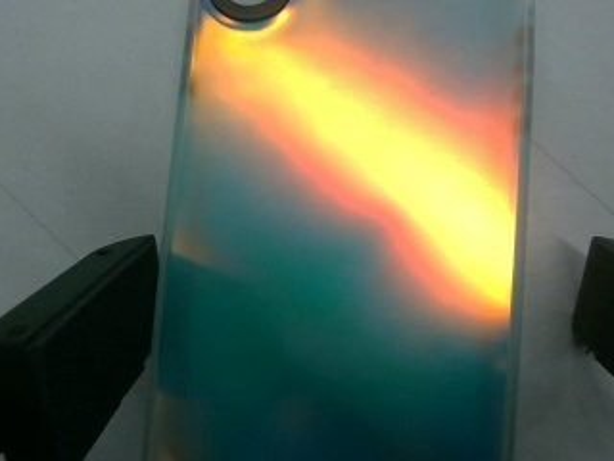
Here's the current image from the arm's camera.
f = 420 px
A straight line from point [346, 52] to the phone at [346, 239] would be 0.044 meters long.
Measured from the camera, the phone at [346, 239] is 0.084 meters away.
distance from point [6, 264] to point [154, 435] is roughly 0.054 meters
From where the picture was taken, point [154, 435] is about 0.084 meters away.
